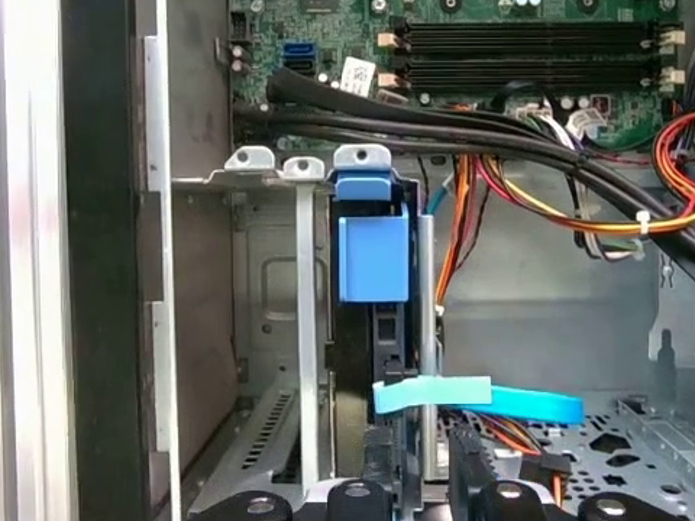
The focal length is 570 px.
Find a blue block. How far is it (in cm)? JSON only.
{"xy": [372, 240], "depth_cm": 17.6}
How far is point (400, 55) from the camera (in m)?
0.306
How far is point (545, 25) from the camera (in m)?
0.305
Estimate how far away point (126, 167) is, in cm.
15.8
